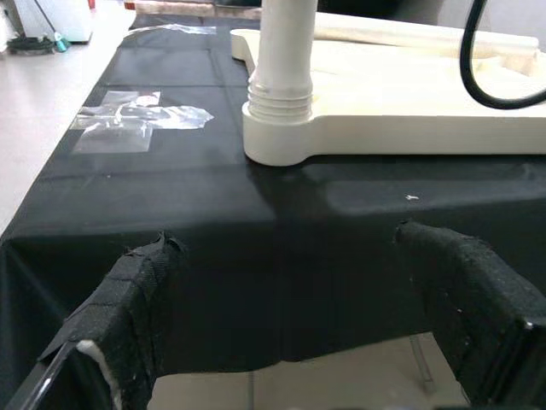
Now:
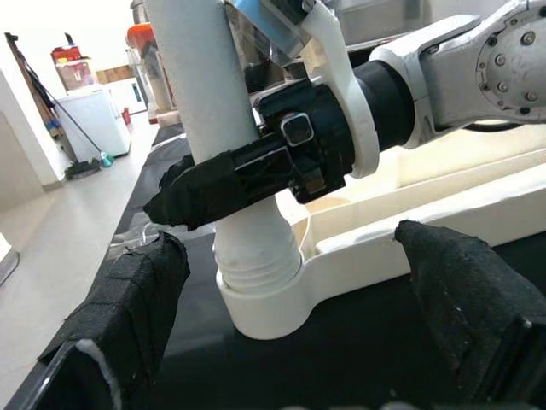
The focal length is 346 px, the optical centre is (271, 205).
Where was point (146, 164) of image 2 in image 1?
[122, 45]
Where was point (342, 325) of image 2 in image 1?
[331, 240]
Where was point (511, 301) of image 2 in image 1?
on the gripper
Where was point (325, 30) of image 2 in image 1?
out of view
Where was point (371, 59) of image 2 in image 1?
out of view
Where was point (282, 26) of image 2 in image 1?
out of view
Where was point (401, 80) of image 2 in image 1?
out of view
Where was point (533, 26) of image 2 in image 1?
out of view
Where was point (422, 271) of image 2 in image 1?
on the gripper
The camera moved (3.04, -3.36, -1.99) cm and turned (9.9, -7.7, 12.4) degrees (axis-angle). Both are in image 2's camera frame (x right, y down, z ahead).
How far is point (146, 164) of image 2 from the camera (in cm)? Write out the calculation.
Match in image 1: (122, 45)
Lens distortion: small
With the camera's turn undone = (122, 45) rotated by (-9.9, 7.7, -12.4) degrees = (159, 145)
Parallax in y = 145 − 164 = -19 px
Pixels from centre = 145 − 205 = -60 px
Depth = (focal length × move down − pixels from centre × move ahead) ÷ parallax = (346 × (-3.36) − (-60) × (-1.99)) ÷ (-19) = (-1162.56 − 119.4) ÷ (-19) = -1281.96 ÷ (-19) = 67.5 cm
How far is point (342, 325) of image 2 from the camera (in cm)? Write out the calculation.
Match in image 1: (331, 240)
Lens distortion: small
With the camera's turn undone = (331, 240) rotated by (-9.9, 7.7, -12.4) degrees = (396, 284)
Parallax in x = 396 − 342 = 54 px
Pixels from centre = 396 − 271 = 125 px
Depth = (focal length × move right − pixels from centre × move ahead) ÷ parallax = (346 × 3.04 − 125 × (-1.99)) ÷ 54 = (1051.84 − (-248.75)) ÷ 54 = 1300.59 ÷ 54 = 24.1 cm
